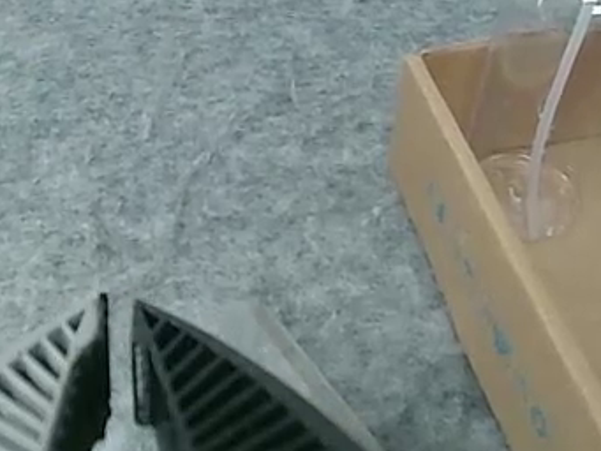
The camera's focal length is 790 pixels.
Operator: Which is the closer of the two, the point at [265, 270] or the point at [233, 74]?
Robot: point at [265, 270]
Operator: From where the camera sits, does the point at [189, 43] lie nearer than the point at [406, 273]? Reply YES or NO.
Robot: NO
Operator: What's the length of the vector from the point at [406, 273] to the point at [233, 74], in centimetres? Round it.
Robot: 14
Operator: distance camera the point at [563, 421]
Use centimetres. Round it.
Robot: 23
